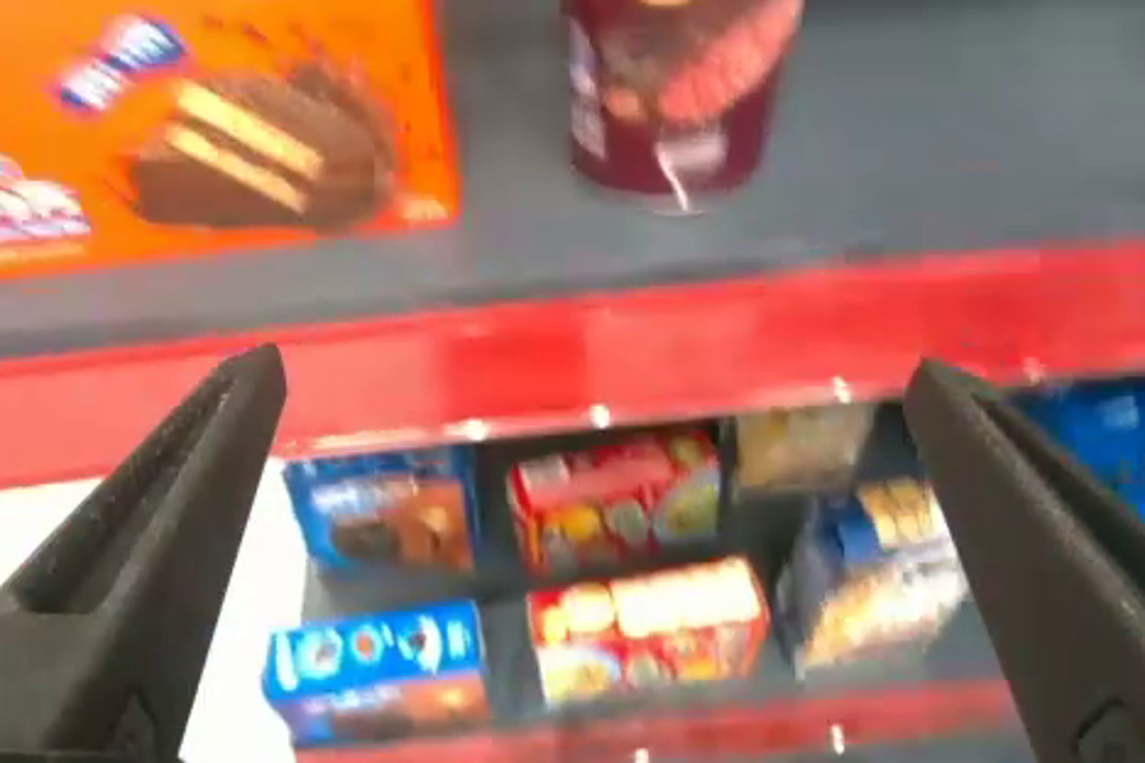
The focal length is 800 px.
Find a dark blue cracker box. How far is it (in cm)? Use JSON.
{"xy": [375, 676], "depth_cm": 47.9}
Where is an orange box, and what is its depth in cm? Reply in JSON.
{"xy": [59, 123], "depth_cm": 21.4}
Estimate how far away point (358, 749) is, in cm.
52.6
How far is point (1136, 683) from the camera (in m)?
0.076
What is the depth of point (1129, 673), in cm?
7.7
